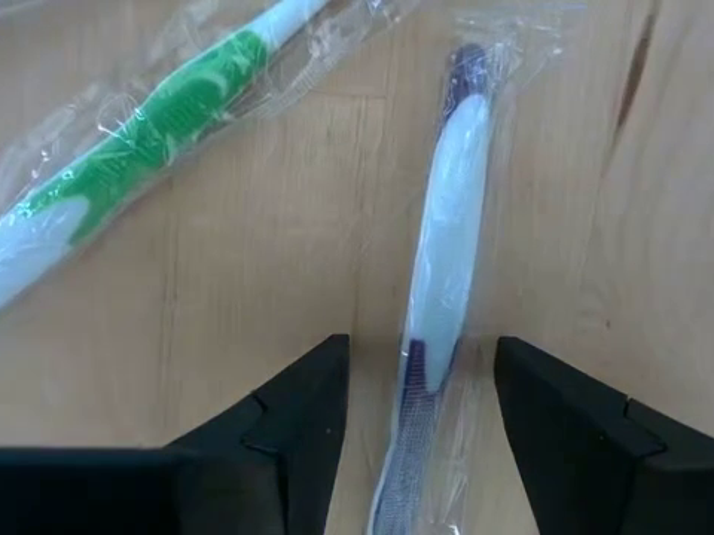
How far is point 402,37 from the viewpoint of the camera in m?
0.094

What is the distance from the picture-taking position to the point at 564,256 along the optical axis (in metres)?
0.097

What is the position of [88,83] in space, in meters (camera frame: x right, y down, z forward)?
(-0.056, -0.038, 0.102)

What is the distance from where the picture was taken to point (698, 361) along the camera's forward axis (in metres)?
0.097

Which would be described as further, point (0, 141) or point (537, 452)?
point (0, 141)

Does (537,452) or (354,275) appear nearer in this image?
(537,452)

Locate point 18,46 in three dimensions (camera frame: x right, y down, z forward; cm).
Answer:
(-7.0, -4.6, 10.3)

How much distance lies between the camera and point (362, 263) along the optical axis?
0.102m

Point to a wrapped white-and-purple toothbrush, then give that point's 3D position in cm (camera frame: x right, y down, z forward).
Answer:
(441, 283), at (1.7, 0.3, 9.5)

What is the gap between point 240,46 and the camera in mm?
94

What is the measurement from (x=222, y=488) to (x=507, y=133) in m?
0.081

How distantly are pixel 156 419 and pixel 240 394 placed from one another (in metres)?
0.021

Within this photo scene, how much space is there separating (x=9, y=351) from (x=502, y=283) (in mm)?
114

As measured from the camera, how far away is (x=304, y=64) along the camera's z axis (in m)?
0.097

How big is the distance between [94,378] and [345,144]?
7.9cm

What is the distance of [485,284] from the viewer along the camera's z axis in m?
0.100

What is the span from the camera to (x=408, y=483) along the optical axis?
0.341 feet
